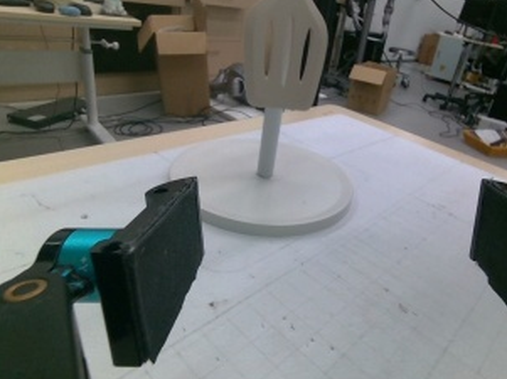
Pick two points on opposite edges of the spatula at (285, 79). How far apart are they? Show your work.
True size ≈ 7.2 cm
Endpoints: (246, 79), (319, 79)
Size in the image = 319 − 246 = 73 px
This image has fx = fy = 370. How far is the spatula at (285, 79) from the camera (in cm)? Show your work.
Distance = focal length × true size / size in the image = 370 × 7.2 / 73 = 36.5 cm
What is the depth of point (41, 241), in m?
0.29
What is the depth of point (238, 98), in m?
2.67
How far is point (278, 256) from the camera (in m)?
0.32
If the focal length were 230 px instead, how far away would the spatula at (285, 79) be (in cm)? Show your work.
Distance = focal length × true size / size in the image = 230 × 7.2 / 73 = 22.7 cm
